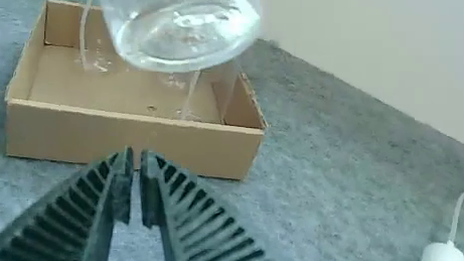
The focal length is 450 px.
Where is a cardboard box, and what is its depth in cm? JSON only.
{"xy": [70, 114], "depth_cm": 25.3}
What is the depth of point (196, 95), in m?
0.371
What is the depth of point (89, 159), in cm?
27.3
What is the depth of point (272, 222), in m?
0.271
